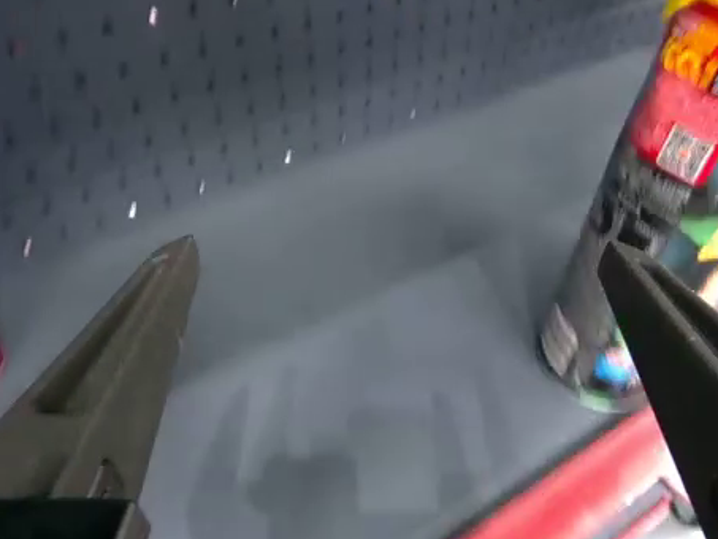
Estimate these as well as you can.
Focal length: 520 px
The green can at column 666, row 192 sits 0.193 metres from the camera.
The back wall at column 254, row 81 sits 0.376 metres from the camera.
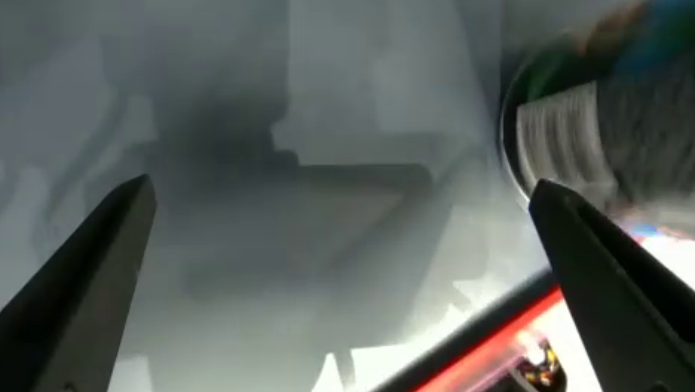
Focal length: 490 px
The spot at pixel column 358, row 55 sits 0.154 metres from the camera.
The shelf floor at column 266, row 238 sits 0.148 metres from the camera.
